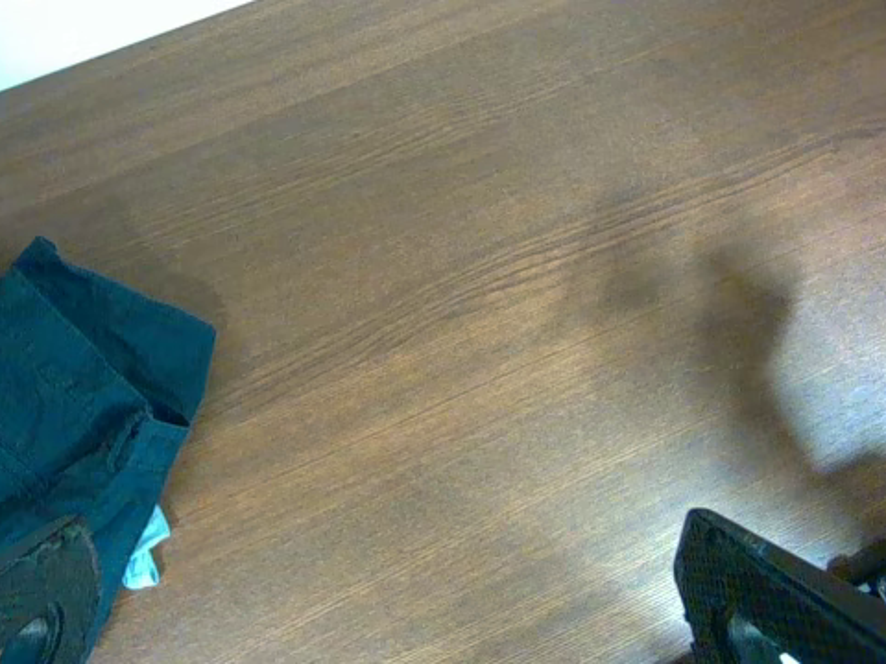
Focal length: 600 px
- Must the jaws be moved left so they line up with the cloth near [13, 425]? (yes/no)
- Yes
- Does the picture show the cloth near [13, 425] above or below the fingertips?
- Above.
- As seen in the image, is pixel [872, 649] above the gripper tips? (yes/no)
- No.
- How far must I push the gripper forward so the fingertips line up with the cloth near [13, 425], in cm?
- Approximately 29.3 cm.
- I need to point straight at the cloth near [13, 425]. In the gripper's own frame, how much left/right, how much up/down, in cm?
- Left by 27.9 cm and down by 18.3 cm.
